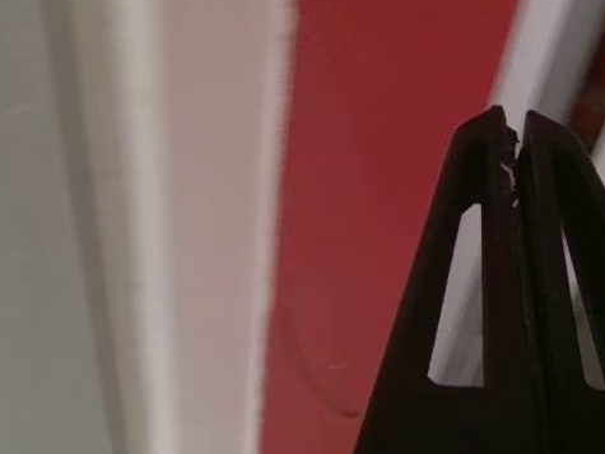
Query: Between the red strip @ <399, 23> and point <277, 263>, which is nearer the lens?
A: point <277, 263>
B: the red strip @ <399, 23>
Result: B
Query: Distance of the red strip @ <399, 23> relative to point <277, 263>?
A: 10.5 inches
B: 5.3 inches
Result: A
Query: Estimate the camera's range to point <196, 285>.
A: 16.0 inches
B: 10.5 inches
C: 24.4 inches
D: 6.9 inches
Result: C
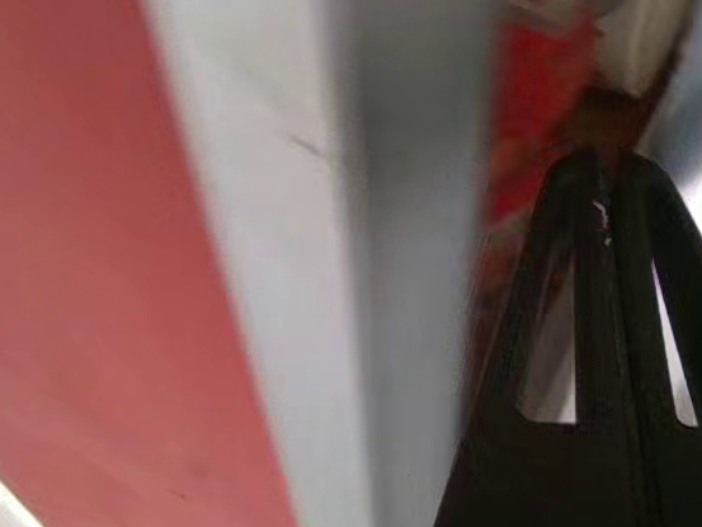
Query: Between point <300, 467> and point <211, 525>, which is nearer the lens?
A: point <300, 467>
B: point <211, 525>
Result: A
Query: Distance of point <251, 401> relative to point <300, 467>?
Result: 0.8 inches
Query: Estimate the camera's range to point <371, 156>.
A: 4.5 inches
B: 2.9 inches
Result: A
